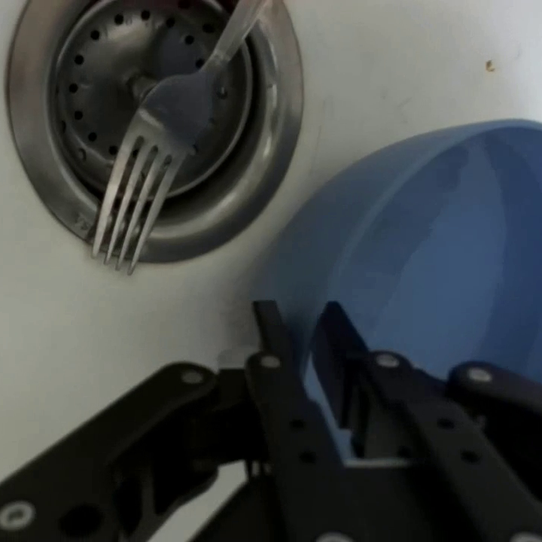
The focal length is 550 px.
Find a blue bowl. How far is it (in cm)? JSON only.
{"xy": [452, 235], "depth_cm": 23.6}
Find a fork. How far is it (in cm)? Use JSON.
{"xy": [170, 121], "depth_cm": 19.8}
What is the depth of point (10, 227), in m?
0.17
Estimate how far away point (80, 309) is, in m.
0.19
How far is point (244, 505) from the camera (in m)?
0.09
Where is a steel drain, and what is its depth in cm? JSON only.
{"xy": [100, 47], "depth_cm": 17.9}
